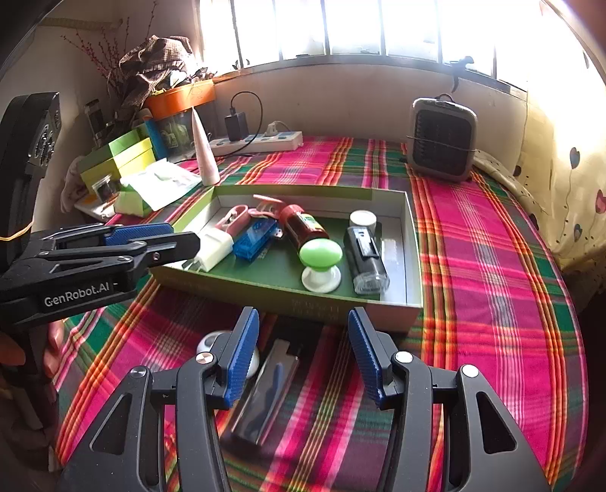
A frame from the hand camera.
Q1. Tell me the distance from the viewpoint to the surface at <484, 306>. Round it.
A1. ~15 centimetres.

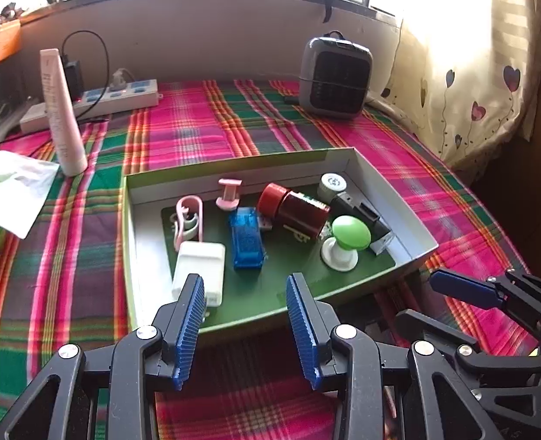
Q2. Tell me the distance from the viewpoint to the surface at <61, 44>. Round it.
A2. ~34 centimetres.

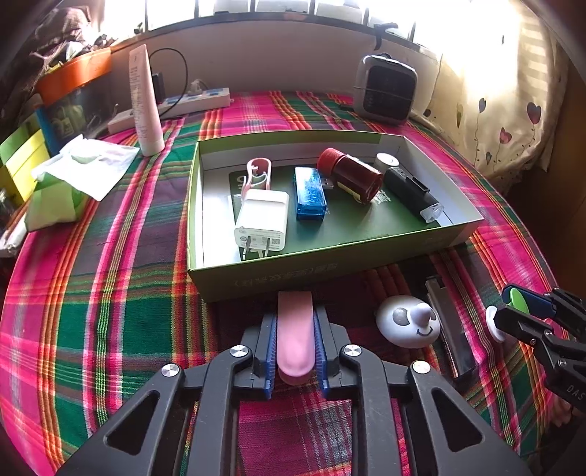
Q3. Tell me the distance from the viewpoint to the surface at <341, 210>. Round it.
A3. ~18 centimetres.

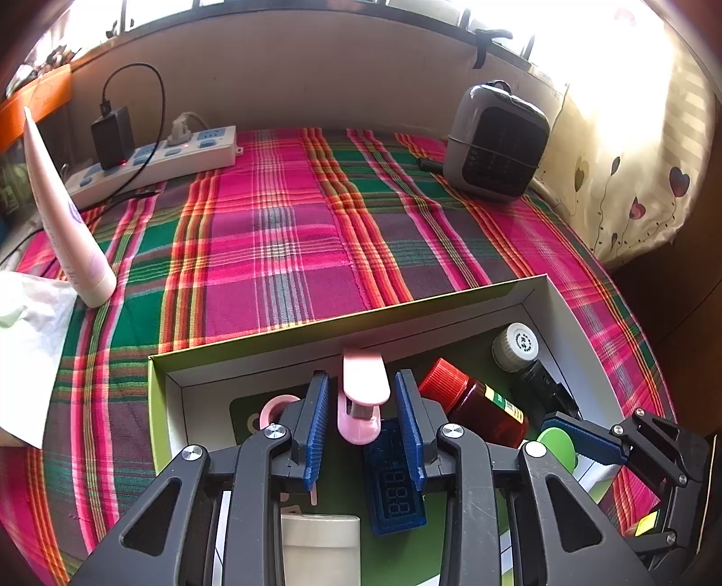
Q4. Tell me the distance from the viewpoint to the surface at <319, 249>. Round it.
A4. ~19 centimetres.

